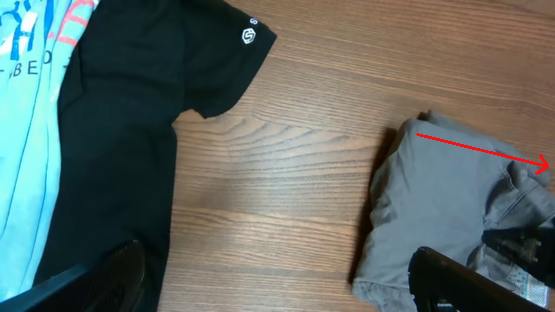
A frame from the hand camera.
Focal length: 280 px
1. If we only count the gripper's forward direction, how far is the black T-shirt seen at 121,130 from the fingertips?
Roughly 8.7 in.
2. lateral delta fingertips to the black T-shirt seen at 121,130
Something like 6.9 in left.
